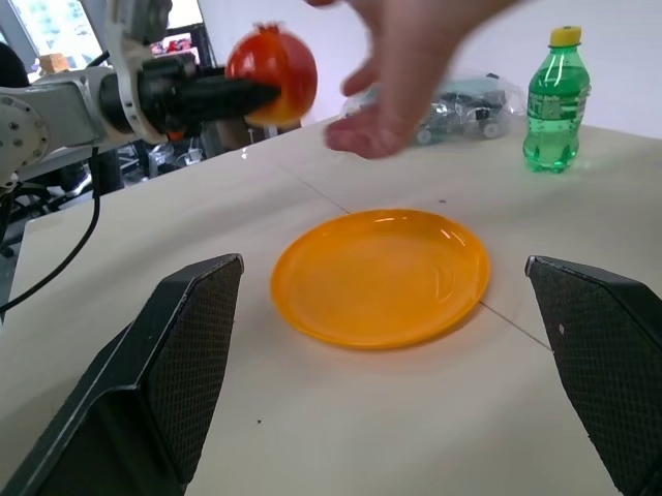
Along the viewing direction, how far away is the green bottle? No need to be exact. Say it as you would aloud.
nineteen inches
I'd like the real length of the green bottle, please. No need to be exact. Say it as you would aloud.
seven inches
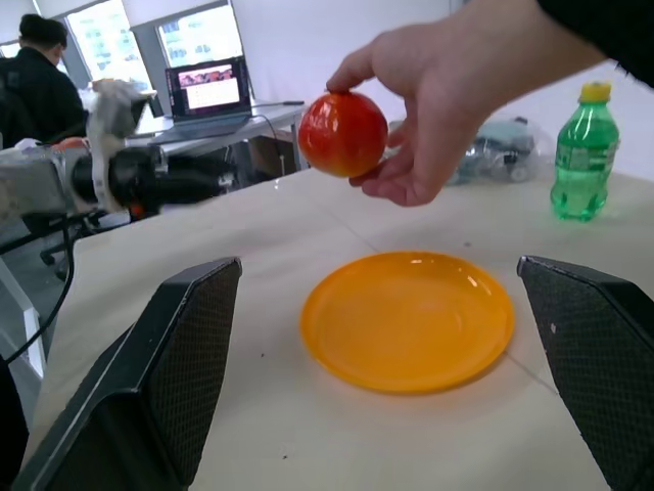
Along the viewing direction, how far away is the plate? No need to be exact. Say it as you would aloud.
sixteen inches
